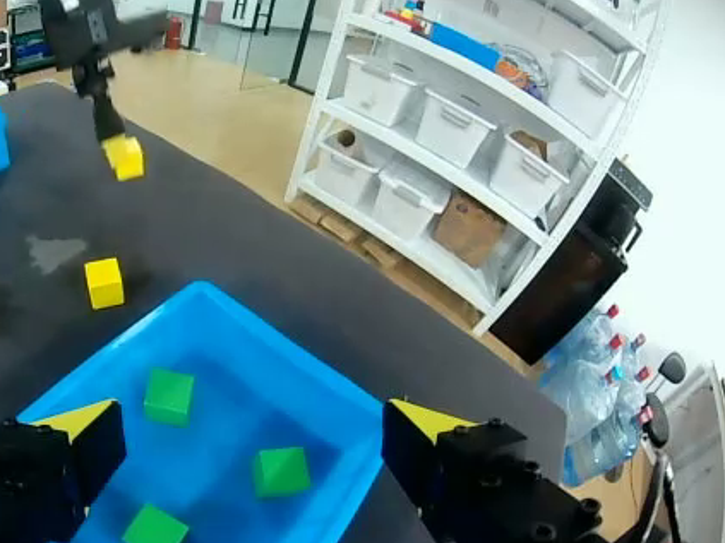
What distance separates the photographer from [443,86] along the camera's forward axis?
60.66 inches

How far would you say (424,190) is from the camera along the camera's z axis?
146.3 cm

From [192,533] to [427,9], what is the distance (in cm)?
166.6

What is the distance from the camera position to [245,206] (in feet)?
1.404

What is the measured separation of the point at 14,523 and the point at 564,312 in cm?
170.7

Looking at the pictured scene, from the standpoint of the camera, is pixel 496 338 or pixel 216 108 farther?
pixel 216 108

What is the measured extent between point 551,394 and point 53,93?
6.038ft

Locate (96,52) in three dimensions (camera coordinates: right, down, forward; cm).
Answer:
(-20.1, -18.8, 19.7)

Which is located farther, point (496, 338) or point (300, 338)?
point (496, 338)

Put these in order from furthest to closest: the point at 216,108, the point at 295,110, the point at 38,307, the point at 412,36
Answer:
1. the point at 295,110
2. the point at 216,108
3. the point at 412,36
4. the point at 38,307

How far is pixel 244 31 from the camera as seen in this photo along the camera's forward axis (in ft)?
9.181

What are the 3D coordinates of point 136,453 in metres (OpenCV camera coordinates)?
(-0.146, 0.127, 0.188)

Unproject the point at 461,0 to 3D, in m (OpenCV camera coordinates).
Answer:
(0.507, -1.117, 1.181)

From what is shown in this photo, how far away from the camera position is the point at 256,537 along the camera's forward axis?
187 millimetres

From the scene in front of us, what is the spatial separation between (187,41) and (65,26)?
12.963 ft

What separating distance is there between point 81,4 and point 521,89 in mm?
1359

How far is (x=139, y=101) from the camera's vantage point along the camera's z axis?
77.32 inches

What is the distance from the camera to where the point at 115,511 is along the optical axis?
154 millimetres

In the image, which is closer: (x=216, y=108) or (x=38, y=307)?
(x=38, y=307)

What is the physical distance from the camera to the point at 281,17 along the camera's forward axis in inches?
103.36

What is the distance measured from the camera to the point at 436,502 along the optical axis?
0.253 feet

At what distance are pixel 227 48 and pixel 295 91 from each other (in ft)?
2.968

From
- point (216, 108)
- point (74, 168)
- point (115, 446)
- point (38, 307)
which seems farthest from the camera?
point (216, 108)
